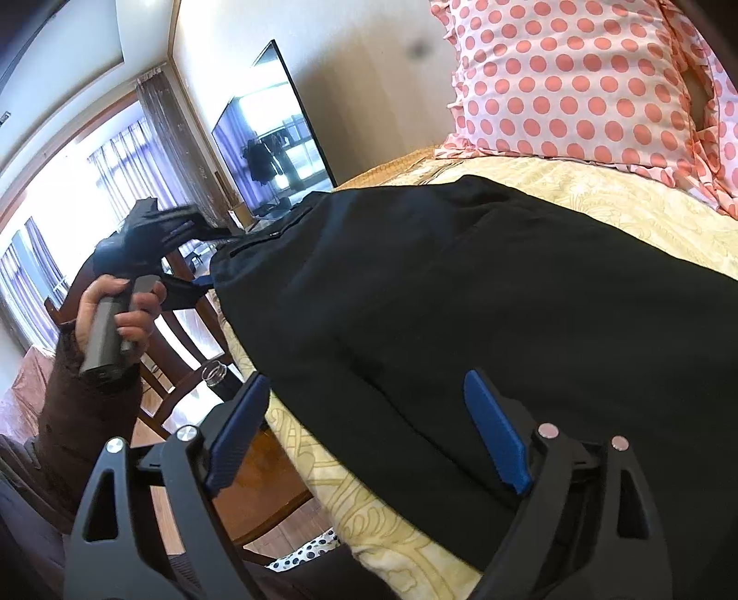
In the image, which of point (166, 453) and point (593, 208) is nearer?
point (166, 453)

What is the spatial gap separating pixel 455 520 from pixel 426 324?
4.07 inches

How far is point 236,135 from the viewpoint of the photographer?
1070 millimetres

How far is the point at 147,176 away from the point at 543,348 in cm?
355.1

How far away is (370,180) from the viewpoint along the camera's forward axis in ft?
1.636

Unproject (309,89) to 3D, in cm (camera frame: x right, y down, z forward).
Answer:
(-21.7, -78.1, 81.0)

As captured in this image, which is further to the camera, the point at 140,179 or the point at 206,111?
the point at 140,179

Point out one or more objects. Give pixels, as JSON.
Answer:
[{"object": "bed", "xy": [613, 199]}]

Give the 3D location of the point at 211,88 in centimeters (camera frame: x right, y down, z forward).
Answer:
(-129.8, -177.1, 156.6)

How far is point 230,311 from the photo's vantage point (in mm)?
231

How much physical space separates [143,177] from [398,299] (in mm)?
3507

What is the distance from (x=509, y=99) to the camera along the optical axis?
31.1cm

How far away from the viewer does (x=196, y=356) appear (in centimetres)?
59.6

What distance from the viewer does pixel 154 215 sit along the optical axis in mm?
214

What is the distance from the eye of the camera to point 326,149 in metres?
0.981

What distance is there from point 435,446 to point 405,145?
2.621 ft

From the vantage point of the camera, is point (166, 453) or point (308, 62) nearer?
point (166, 453)

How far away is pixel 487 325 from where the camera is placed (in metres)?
0.139
